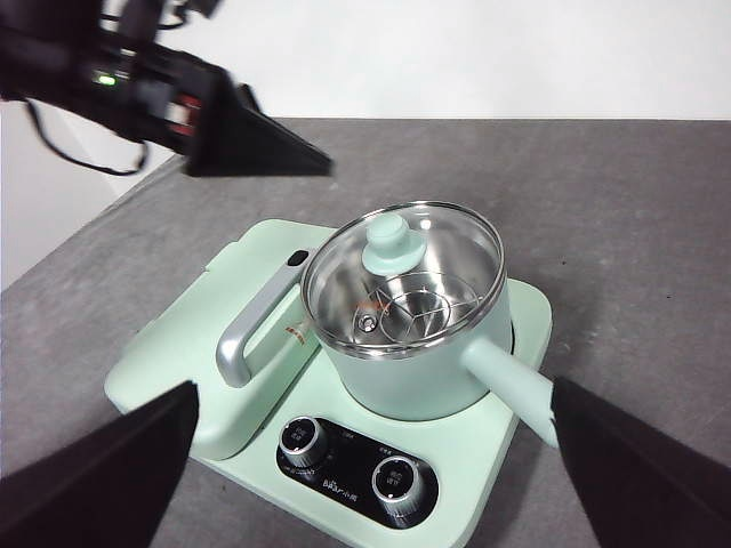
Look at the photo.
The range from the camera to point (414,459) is 364 mm.
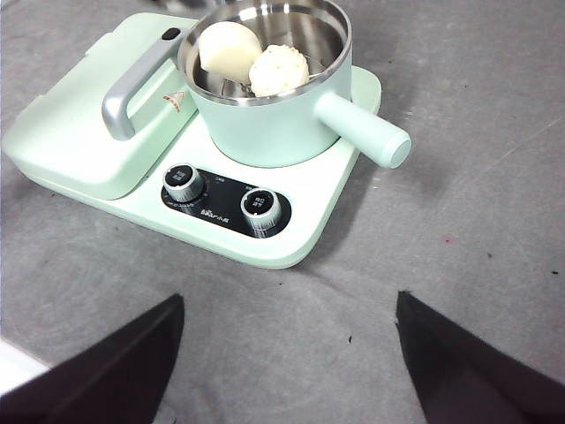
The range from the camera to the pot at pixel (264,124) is 335 mm.
